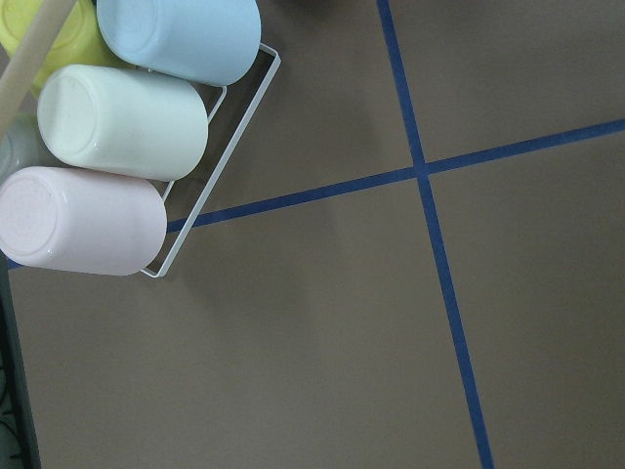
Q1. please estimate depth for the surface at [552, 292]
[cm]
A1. approximately 37.7 cm

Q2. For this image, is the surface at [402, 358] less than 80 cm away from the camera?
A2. yes

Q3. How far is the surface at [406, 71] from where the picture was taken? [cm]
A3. approximately 39.8 cm

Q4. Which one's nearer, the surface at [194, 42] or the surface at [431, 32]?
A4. the surface at [194, 42]

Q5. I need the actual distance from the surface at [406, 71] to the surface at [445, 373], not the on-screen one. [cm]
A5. approximately 26.3 cm

